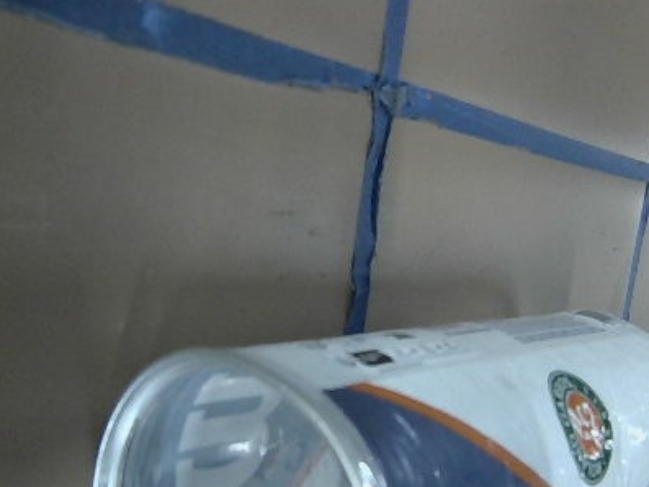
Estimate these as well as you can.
The front-to-back separation from the spot at pixel x=309, y=402 back to the spot at pixel x=414, y=72 is 9 cm.
The distance from the camera to the spot at pixel x=371, y=231 is 22 cm.
Between the spot at pixel x=445, y=285 and the spot at pixel x=103, y=332, the greater distance from the camera belongs to the spot at pixel x=445, y=285.
